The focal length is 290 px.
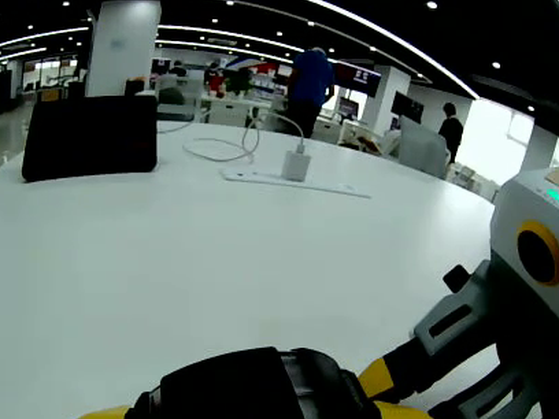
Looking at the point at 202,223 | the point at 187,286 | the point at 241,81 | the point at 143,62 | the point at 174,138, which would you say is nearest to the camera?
the point at 187,286

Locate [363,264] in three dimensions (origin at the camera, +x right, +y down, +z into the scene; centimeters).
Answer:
(9.5, 6.0, 31.4)

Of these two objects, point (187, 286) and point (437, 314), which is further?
point (187, 286)

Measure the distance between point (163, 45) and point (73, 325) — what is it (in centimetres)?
712.7

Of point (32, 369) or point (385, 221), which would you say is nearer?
point (32, 369)

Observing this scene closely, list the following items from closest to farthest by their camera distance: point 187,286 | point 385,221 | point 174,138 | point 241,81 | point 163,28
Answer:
point 187,286, point 385,221, point 174,138, point 241,81, point 163,28

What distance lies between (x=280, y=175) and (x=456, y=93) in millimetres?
7045

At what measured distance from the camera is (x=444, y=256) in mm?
409

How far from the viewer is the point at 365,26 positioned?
4.385 metres

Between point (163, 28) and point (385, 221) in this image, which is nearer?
point (385, 221)

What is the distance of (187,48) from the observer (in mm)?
5811

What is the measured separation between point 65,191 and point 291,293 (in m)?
0.328

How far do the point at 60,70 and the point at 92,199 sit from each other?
6440 millimetres

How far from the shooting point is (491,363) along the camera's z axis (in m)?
0.203

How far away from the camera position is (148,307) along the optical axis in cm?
18.4

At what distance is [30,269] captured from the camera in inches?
7.04

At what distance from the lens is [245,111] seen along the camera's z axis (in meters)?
3.270

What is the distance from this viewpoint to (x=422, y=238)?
17.75 inches

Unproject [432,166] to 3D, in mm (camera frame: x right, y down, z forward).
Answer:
(919, -298, 1590)

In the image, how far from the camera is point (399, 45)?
468.5cm

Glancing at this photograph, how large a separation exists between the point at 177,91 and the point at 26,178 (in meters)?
2.721

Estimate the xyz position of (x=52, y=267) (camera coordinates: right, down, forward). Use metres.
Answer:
(-0.192, 0.040, 0.190)

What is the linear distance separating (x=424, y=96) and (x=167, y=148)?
7.379 m
